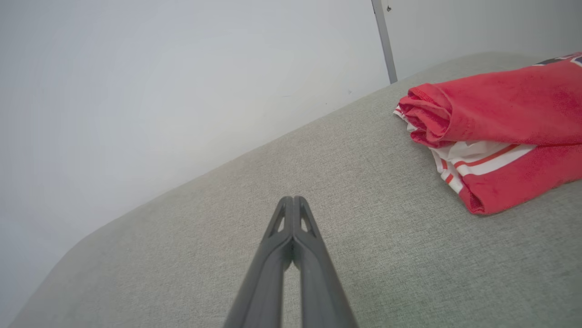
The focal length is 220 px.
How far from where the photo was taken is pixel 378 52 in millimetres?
531

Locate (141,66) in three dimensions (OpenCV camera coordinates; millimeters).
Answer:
(-347, -227, 510)

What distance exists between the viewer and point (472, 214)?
16.5cm

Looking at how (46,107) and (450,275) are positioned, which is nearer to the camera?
(450,275)

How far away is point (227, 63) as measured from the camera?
0.52m

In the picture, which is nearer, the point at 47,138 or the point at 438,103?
the point at 438,103

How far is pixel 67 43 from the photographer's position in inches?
18.21

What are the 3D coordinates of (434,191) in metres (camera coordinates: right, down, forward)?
(0.125, 0.023, 0.192)

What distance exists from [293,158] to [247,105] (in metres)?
0.31

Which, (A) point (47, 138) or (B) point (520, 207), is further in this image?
(A) point (47, 138)

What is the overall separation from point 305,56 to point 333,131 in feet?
0.93

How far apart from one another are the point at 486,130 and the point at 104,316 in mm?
454

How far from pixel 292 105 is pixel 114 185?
59.4 cm

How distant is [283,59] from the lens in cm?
52.9

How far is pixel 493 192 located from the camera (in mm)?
161

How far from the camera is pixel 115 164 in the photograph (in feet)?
2.10

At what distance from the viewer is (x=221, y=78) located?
0.54 metres
